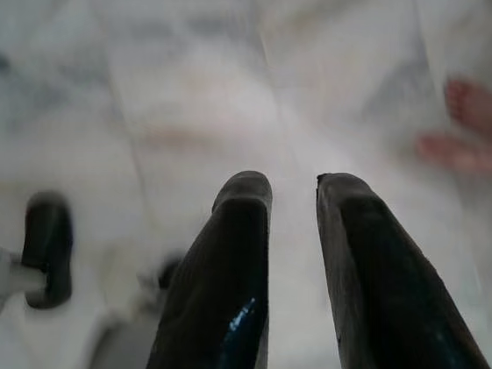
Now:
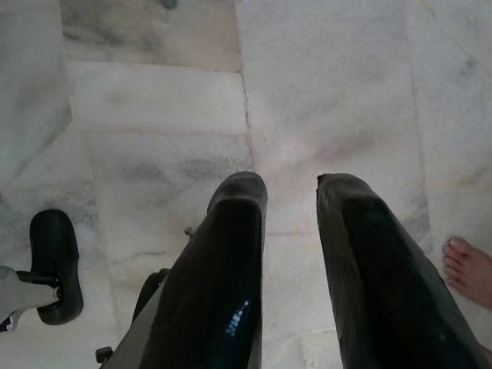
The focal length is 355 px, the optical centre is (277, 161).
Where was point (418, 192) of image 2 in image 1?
[414, 43]
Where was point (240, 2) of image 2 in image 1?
out of view
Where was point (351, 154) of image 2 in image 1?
[348, 11]
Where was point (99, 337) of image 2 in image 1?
[124, 202]
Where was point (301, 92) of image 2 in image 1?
out of view
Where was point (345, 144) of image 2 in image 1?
[341, 2]
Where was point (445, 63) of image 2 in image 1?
out of view
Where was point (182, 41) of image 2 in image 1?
out of view
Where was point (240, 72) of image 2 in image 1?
out of view
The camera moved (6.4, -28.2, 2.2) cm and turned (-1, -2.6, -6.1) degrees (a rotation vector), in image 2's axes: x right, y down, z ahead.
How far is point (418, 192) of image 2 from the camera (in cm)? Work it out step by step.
In image 1: (414, 43)
Lens distortion: small
With the camera's turn undone = (414, 43) rotated by (1, 2.6, 6.1) degrees = (446, 50)
Disparity in y = 50 − 192 = -142 px
Pixels from centre = 50 − 161 = -111 px
Depth = (focal length × move down − pixels from centre × move ahead) / disparity = (355 × (-28.2) − (-111) × 2.2) / (-142) = (-10011 − (-244.2)) / (-142) = -9766.8 / (-142) = 68.8 cm
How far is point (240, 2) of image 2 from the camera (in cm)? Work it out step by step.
In image 1: out of view, so can't triangulate
Depth by eye ≈ 65.9 cm
